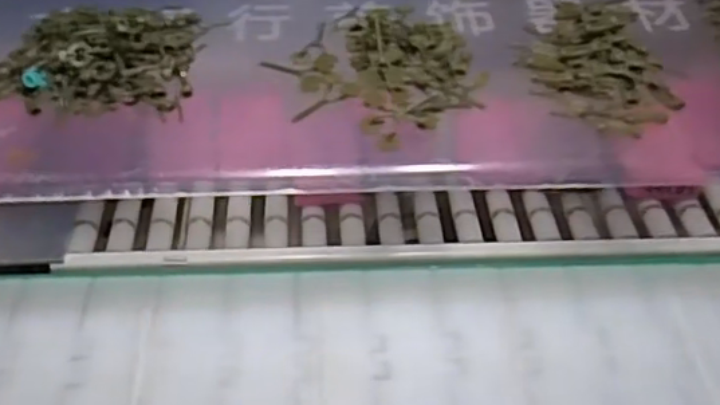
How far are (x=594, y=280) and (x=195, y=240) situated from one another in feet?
0.761

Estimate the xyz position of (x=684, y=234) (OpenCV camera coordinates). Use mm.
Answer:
(195, 18, 489)

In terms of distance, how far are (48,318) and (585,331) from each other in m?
0.282

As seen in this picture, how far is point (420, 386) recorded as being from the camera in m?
0.394

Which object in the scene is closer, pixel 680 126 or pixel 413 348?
pixel 413 348

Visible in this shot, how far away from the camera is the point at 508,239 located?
480mm

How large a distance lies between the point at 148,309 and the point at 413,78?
0.615 feet

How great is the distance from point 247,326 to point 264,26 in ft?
0.559

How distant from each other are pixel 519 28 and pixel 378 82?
100mm

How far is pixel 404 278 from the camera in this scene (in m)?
0.443

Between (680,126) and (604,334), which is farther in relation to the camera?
(680,126)

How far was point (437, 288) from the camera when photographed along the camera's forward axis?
1.433ft

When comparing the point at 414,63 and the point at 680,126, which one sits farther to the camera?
the point at 680,126

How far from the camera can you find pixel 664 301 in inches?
17.14

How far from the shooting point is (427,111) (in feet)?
1.276

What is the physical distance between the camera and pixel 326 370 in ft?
1.304

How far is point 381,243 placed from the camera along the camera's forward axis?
0.477 metres

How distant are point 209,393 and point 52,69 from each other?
18.3cm

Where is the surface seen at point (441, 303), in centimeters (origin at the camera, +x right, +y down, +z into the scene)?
(4.3, 5.4, 43.0)

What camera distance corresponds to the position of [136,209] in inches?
19.30

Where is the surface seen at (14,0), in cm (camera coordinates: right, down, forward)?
(-28.7, -16.7, 62.5)
